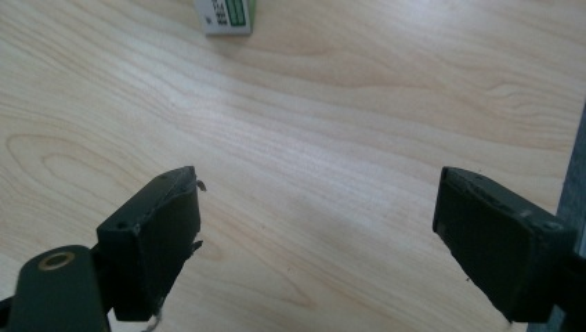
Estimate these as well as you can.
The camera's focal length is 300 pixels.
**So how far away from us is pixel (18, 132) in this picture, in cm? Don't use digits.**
fifteen centimetres

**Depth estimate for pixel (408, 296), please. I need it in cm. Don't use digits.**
fourteen centimetres

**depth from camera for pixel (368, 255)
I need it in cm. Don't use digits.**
fifteen centimetres

